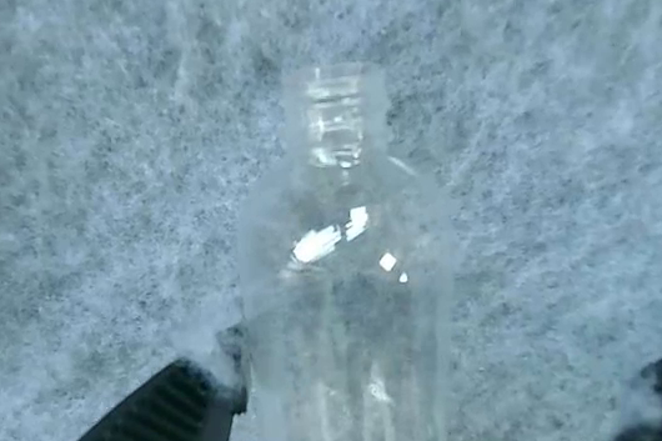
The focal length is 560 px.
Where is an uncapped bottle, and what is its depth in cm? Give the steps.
Location: (345, 307)
Edges: (242, 310), (449, 310)
Span in pixels = 449 - 242 = 207 px
Physical span: about 4.9 cm
Distance from the camera = focal length * physical span / span in pixels = 560 * 4.9 / 207 = 13.3 cm
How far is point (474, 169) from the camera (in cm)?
12.2
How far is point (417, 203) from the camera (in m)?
0.12
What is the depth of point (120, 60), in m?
0.11
